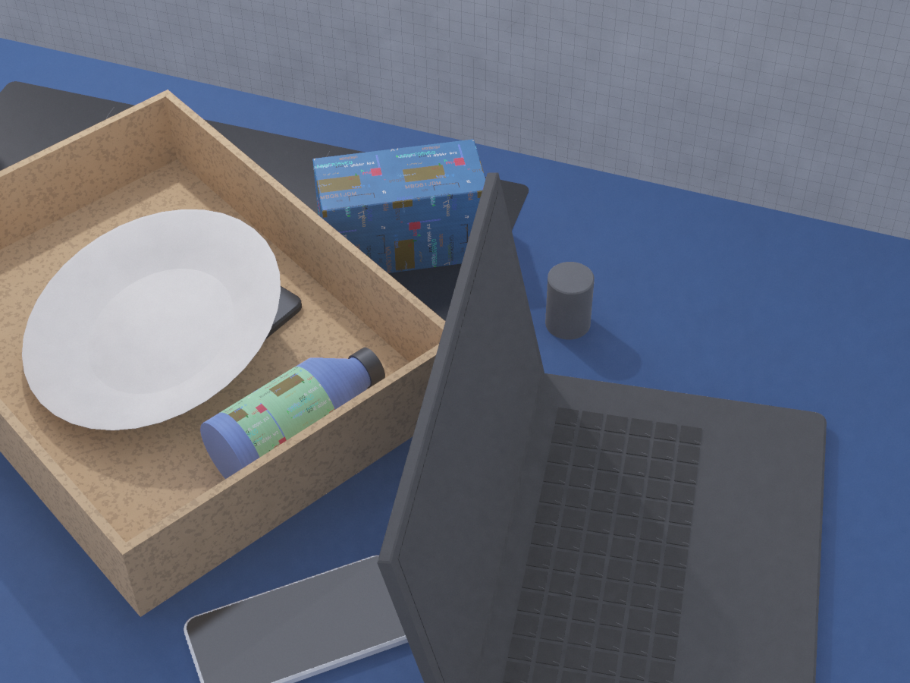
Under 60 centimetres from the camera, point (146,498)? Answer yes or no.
No
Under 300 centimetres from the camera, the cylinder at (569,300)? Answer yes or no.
Yes
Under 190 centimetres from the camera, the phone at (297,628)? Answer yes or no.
Yes
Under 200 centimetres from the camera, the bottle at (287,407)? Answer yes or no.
Yes
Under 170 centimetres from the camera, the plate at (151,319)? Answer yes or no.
Yes
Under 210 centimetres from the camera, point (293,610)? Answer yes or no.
Yes
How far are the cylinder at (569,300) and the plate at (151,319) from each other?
The distance is about 33.6 centimetres.
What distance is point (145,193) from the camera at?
Around 135.5 centimetres.
